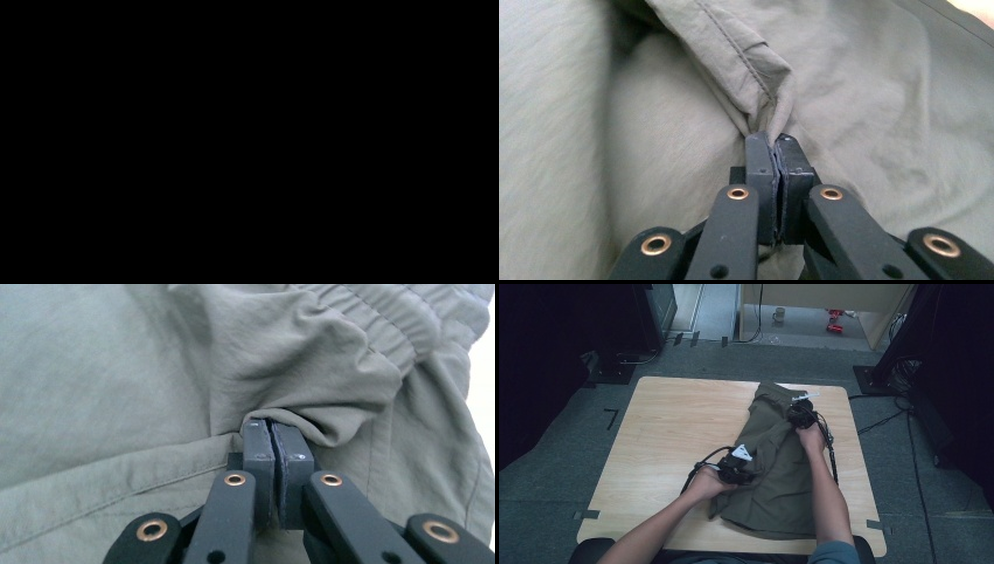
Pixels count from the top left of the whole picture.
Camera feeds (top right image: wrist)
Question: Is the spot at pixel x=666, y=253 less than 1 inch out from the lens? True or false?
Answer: False.

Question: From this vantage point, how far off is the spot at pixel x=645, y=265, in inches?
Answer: Approx. 2.0 inches.

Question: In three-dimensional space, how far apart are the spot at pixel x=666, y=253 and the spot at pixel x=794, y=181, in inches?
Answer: Approx. 1.7 inches.

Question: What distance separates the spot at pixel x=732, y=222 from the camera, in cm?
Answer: Approx. 6.2 centimetres.

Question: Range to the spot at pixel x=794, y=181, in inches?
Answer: Approx. 3.1 inches.

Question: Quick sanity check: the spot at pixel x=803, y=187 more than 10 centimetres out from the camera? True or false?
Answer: False.

